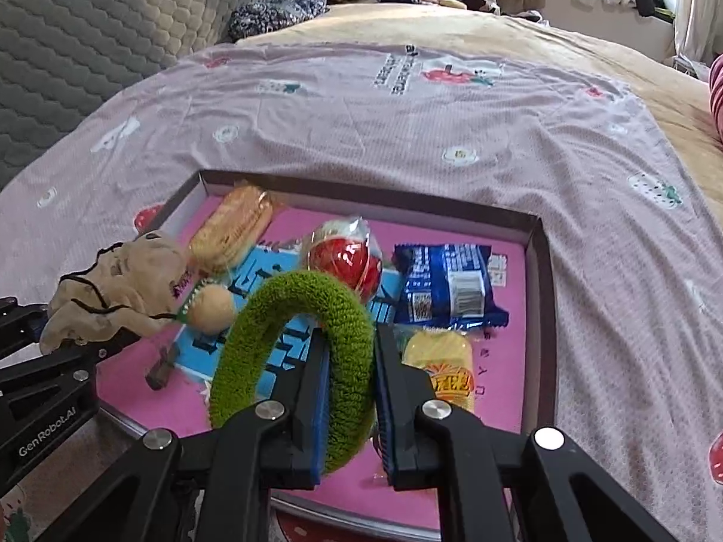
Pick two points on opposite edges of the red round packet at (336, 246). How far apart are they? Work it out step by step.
Physical size ≈ 4.9 cm
Opposite edges: (312, 232), (381, 271)
Size in pixels = sqrt((381 - 312)^2 + (271 - 232)^2) = 79 px
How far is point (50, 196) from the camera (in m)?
0.361
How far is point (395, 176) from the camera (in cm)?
32.5
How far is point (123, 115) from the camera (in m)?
0.501
